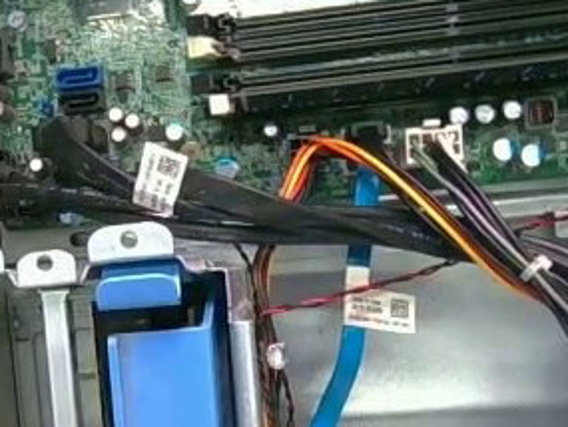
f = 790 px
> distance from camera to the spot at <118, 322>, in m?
approx. 0.159 meters
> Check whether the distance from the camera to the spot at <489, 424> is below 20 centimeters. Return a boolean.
false
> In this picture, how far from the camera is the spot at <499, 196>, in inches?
approx. 12.1 inches
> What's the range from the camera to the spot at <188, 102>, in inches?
approx. 11.9 inches
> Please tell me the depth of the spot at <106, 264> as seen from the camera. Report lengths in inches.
approx. 6.2 inches
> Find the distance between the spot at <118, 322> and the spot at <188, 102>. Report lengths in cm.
approx. 15.6 centimeters
